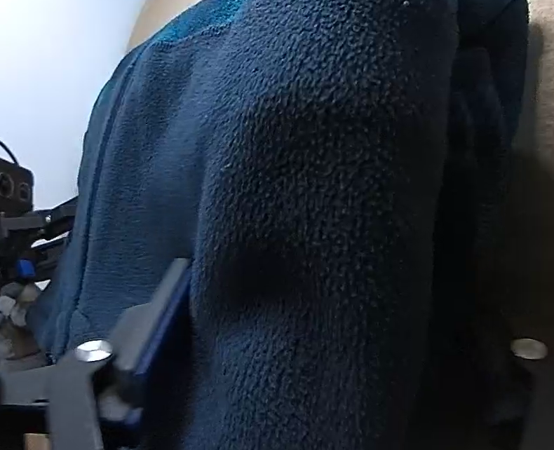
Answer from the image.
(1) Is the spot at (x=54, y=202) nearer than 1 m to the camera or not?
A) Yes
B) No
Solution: A
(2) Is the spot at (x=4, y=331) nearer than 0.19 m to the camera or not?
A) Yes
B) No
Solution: B
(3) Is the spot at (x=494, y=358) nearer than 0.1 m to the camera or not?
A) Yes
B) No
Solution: A
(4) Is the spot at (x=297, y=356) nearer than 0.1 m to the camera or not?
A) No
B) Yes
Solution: B
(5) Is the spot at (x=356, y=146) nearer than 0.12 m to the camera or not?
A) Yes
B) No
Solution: A
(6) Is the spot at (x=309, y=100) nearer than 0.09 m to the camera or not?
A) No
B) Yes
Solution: B
